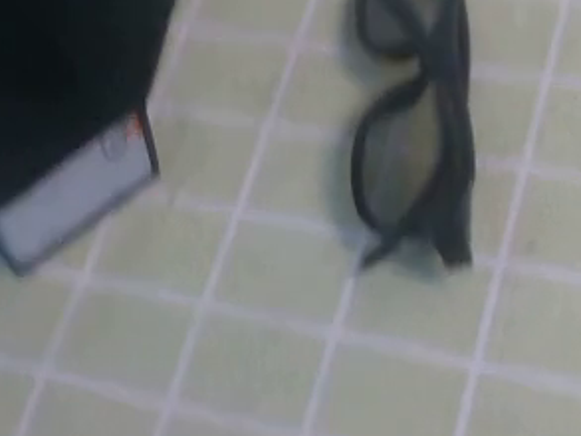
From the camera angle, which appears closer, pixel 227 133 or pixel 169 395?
pixel 169 395

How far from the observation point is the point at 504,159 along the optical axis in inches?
18.45

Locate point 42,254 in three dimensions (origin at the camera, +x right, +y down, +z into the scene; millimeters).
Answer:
(-95, 14, 457)

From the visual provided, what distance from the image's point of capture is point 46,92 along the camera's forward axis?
17.48 inches

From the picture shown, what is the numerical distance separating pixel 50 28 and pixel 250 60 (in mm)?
90

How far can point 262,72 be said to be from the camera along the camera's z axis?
0.51 metres

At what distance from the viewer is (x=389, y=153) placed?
1.553 ft

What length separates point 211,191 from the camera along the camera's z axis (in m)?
0.47

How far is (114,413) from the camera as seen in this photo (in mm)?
422

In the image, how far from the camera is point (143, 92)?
44.4 centimetres

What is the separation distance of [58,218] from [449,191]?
14.4cm

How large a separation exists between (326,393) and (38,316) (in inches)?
4.48

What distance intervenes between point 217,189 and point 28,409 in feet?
0.38

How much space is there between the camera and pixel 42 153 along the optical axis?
43.2 cm

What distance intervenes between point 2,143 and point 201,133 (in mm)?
89

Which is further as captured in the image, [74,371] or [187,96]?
[187,96]

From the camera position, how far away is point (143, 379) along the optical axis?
0.43m

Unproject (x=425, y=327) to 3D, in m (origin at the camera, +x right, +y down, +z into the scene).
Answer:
(0.047, 0.039, 0.431)

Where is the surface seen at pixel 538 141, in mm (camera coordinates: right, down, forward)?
(92, -28, 471)

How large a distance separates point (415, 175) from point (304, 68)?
0.07 m
